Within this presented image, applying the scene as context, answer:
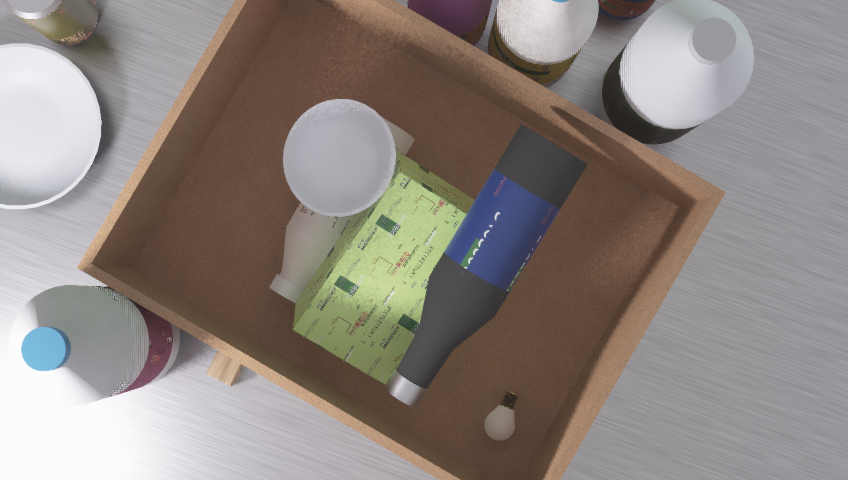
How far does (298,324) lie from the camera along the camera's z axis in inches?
49.09

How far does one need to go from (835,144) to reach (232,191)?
0.530m

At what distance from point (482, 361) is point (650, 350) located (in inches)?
5.79

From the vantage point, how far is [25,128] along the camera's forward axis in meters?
1.354

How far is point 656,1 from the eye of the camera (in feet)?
4.475

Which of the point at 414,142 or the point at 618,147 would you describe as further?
the point at 414,142

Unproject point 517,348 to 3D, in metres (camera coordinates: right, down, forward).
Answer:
(0.081, 0.094, 1.349)

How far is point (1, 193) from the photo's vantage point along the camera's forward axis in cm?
133.7

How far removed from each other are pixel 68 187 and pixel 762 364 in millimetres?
619

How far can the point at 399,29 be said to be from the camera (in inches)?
49.48

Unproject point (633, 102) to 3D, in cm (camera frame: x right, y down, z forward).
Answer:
(16.0, -10.5, 118.6)

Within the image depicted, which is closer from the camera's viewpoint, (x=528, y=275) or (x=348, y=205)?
(x=348, y=205)

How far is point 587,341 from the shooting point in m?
1.349

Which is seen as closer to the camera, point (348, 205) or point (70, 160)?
point (348, 205)

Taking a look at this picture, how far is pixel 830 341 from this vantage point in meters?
1.353

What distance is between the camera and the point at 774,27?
4.473 feet

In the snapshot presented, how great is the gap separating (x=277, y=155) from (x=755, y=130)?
1.377 ft
